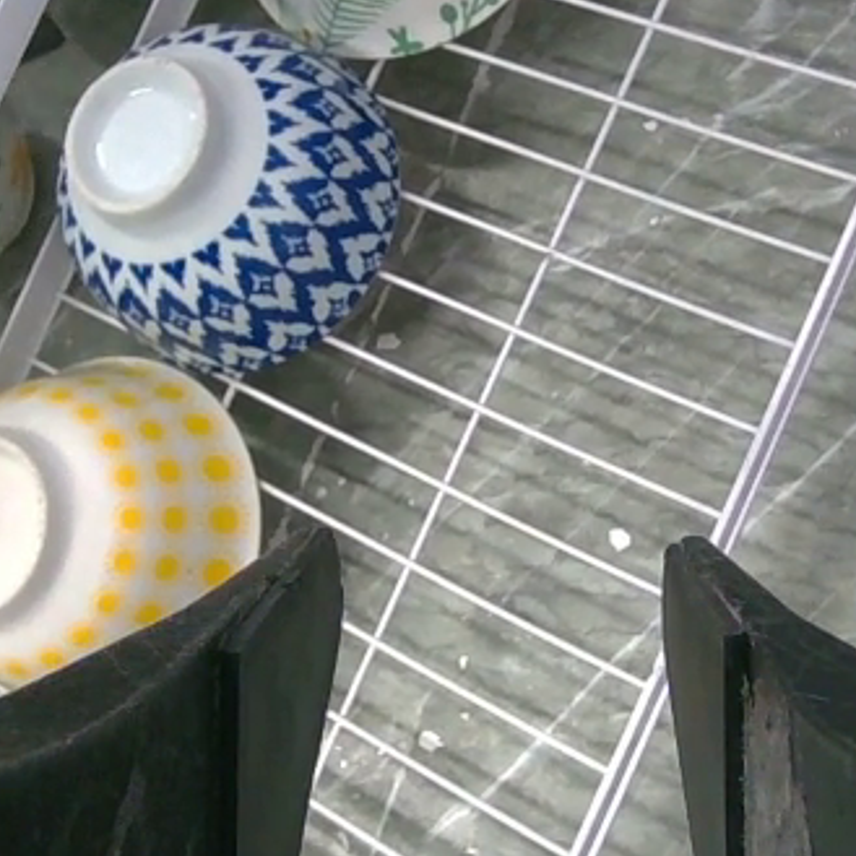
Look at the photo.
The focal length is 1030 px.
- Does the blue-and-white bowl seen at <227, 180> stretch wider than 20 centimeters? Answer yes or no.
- No.
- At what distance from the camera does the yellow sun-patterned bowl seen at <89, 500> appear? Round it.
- About 29 centimeters.
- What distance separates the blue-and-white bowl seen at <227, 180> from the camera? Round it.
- About 29 centimeters.
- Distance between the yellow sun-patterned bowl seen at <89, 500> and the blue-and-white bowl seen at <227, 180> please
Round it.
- About 10 centimeters.
